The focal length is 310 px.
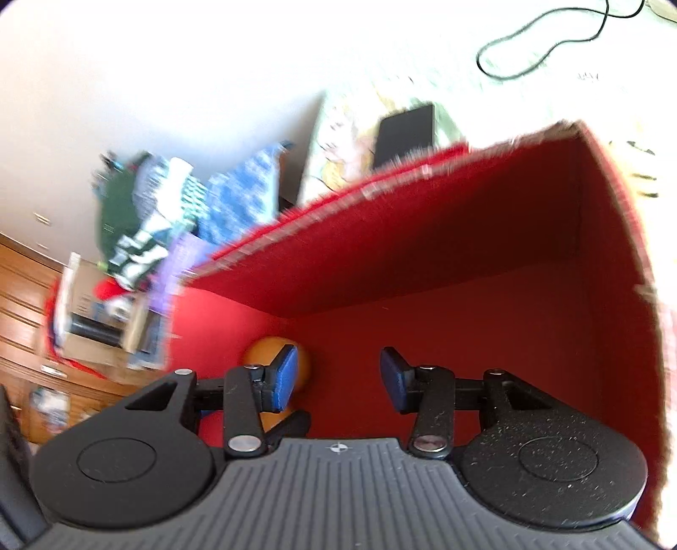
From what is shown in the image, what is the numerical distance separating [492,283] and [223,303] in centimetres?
22.9

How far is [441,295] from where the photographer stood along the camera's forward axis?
228 mm

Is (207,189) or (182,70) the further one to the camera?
(207,189)

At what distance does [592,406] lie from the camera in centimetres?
13.4

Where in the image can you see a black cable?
(546,47)

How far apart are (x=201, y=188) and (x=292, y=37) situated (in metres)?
0.396

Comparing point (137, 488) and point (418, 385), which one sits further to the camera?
point (418, 385)

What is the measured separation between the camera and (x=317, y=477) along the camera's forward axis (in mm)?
47

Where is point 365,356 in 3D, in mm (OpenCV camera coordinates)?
(20, 67, 252)

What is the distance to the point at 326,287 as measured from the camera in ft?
0.773

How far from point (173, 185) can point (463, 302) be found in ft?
1.953

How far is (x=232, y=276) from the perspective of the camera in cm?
22.0

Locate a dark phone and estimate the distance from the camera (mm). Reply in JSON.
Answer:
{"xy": [404, 133], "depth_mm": 305}

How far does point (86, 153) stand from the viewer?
25.10 inches

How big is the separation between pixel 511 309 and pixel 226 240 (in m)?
0.452

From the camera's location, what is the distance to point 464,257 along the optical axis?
179mm

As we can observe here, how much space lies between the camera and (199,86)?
1.586ft

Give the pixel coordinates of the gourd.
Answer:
(265, 353)

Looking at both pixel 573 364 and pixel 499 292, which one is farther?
pixel 499 292

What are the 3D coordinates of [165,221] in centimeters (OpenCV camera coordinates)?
(-34.4, -10.4, 54.6)
